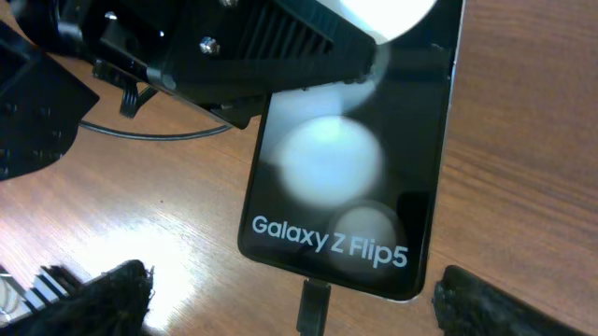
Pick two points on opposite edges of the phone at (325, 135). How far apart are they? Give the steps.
True span ≈ 6.8 cm
Edges: (261, 126), (441, 152)
Span in the image = √((441 - 261)² + (152 - 126)²) = 182 px
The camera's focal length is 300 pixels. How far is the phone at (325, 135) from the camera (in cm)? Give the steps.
Depth = focal length × true span / span in the image = 300 × 6.8 / 182 = 11.2 cm
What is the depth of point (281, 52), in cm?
11.7
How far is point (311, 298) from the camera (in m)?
0.113
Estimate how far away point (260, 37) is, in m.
0.119
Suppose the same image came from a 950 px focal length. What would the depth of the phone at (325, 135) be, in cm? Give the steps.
Depth = focal length × true span / span in the image = 950 × 6.8 / 182 = 35.5 cm
